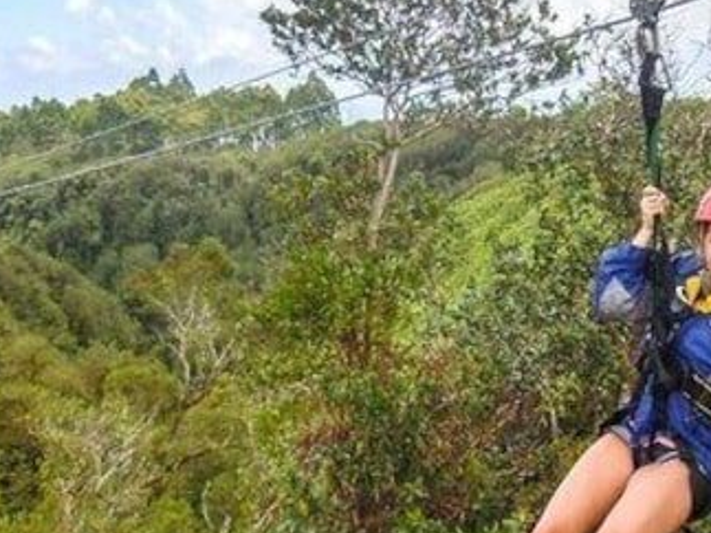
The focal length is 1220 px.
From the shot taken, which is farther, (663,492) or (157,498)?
(157,498)

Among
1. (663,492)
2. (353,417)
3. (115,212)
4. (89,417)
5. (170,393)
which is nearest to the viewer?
(663,492)

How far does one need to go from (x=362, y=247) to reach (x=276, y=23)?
12558 millimetres

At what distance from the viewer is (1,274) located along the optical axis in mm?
55607

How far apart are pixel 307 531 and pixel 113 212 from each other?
6624cm

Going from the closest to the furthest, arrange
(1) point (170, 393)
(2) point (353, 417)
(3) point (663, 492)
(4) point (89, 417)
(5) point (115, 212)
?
(3) point (663, 492)
(2) point (353, 417)
(4) point (89, 417)
(1) point (170, 393)
(5) point (115, 212)

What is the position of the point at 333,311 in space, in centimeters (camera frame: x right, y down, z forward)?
(-11, 22, 595)

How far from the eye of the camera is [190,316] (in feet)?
80.7

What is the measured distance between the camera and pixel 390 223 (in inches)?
251

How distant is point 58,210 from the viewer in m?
71.3

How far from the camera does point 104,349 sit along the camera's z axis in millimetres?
47906

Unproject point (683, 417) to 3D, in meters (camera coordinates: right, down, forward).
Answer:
(1.06, 0.49, 3.90)

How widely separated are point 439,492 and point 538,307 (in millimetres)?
1066

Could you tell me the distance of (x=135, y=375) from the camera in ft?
110

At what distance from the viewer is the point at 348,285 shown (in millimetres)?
5935

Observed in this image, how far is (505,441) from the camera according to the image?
21.0ft

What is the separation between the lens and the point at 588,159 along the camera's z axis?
243 inches

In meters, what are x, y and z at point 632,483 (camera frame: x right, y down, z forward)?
(0.89, 0.70, 3.86)

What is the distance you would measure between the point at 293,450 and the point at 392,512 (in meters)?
0.59

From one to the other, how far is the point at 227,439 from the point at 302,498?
63.9ft

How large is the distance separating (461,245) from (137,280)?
20.1 m

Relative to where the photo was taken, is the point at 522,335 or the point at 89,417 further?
the point at 89,417

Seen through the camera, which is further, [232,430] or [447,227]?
[232,430]
